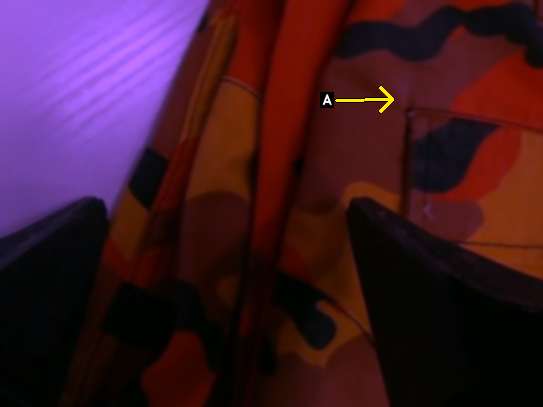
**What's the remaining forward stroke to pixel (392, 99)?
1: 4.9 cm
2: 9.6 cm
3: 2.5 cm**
3

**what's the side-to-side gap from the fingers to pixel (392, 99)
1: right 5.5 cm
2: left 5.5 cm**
1

